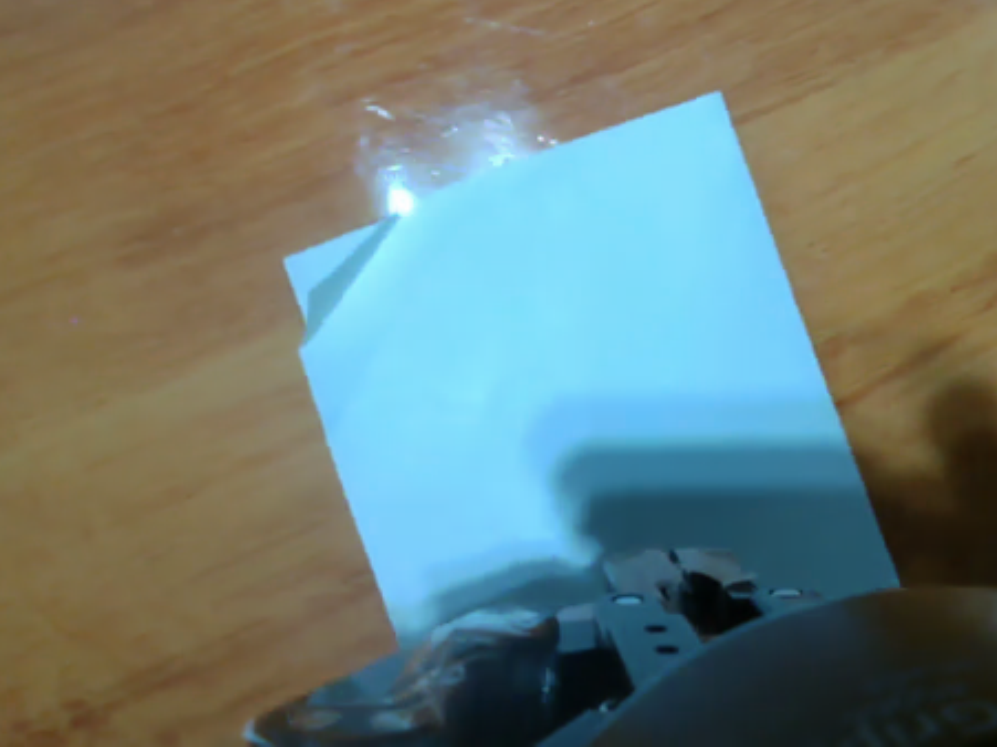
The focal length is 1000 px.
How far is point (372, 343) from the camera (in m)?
0.313
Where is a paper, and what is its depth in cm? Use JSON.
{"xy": [569, 392], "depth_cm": 31.3}
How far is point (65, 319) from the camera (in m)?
0.314
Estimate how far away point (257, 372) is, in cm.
31.4
